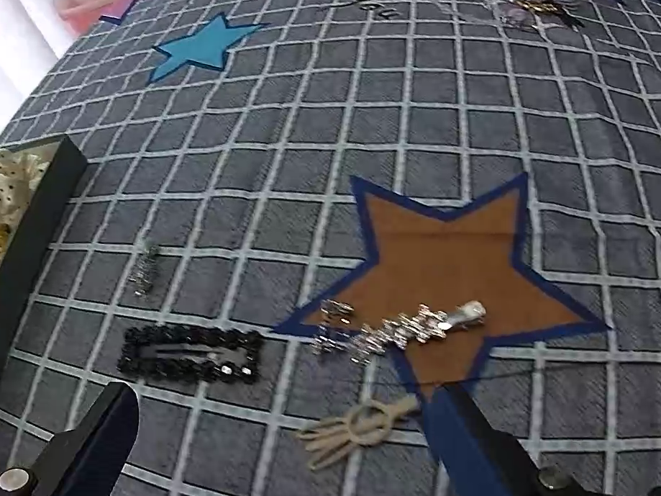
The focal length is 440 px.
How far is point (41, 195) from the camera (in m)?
0.293
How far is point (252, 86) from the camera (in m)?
0.332
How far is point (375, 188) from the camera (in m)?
0.248
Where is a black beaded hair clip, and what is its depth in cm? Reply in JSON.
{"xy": [180, 364], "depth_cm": 22.0}
